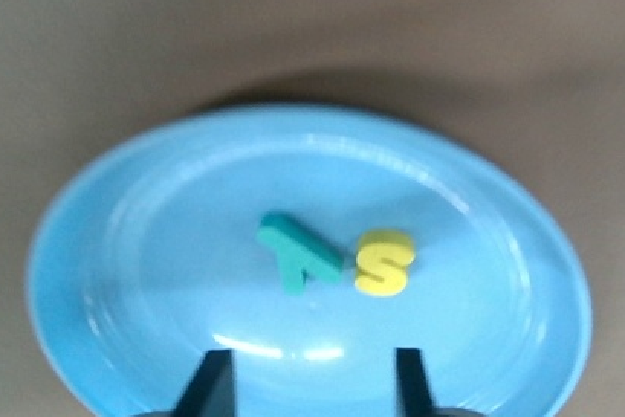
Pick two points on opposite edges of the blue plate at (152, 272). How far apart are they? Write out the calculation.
Real size ≈ 18.9 cm
Edge pixels: (29, 300), (589, 300)
Apparent size = 589 − 29 = 560 px
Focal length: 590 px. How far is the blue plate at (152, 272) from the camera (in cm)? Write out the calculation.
Depth = focal length × real size / apparent size = 590 × 18.9 / 560 = 19.9 cm
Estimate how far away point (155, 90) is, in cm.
18.5
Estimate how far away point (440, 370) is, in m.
0.241
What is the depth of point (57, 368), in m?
0.221
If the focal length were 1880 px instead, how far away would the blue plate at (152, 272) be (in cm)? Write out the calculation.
Depth = focal length × real size / apparent size = 1880 × 18.9 / 560 = 63.5 cm
